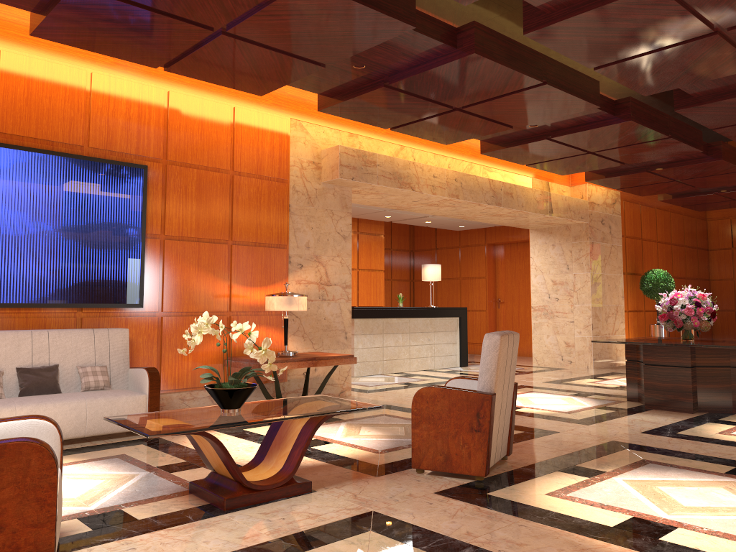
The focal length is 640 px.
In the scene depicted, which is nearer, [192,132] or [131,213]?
[131,213]

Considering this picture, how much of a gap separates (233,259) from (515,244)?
948 cm

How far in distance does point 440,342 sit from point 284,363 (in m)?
5.87

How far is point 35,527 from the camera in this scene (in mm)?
2521

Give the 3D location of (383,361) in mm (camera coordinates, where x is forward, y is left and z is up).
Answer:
(10894, -264, -1905)

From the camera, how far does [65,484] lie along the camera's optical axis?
161 inches

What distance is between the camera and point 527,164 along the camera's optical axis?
380 inches

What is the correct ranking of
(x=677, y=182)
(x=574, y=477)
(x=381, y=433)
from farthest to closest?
(x=677, y=182)
(x=381, y=433)
(x=574, y=477)

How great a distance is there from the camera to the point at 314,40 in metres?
5.15

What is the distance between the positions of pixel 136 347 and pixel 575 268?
28.2 feet

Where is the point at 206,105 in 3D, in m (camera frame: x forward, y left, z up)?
(7.09, 1.80, 1.62)

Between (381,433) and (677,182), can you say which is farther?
(677,182)

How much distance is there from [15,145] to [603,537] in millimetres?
5543

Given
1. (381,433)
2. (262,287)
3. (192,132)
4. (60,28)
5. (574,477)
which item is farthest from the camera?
(262,287)

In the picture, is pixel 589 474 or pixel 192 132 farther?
pixel 192 132

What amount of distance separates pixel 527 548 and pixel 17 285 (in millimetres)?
4798

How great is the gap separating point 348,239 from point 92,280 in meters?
3.36

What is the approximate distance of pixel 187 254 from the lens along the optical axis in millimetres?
6813

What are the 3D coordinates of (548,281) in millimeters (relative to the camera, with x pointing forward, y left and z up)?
(12616, -3567, -611)

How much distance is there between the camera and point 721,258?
1668cm

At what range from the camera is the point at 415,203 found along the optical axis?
983 centimetres

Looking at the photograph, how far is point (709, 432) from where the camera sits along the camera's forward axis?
5.80 meters

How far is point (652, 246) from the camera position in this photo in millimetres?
14603
